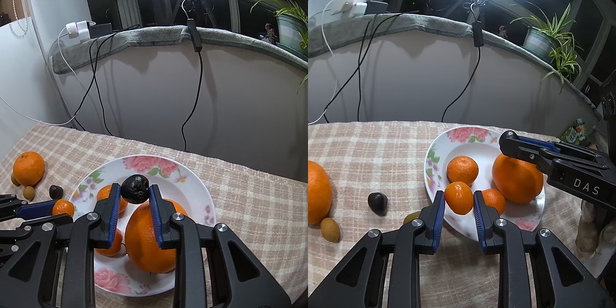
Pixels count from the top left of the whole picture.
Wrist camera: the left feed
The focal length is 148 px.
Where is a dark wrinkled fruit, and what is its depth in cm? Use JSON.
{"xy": [134, 189], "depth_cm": 11.4}
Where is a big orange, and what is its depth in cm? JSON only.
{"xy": [146, 241], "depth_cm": 10.2}
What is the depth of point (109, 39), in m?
0.27
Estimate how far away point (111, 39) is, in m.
0.27
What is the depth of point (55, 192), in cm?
20.8
